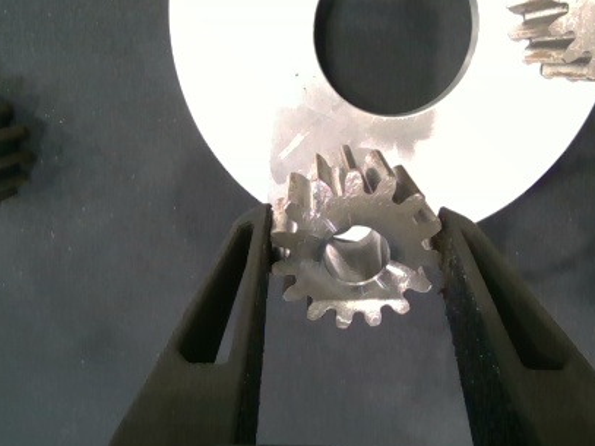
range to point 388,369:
19.5 cm.
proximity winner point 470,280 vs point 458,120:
Point 470,280.
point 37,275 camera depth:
18.1 cm.
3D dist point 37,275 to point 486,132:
17.0 cm.
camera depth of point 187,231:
17.5 cm.
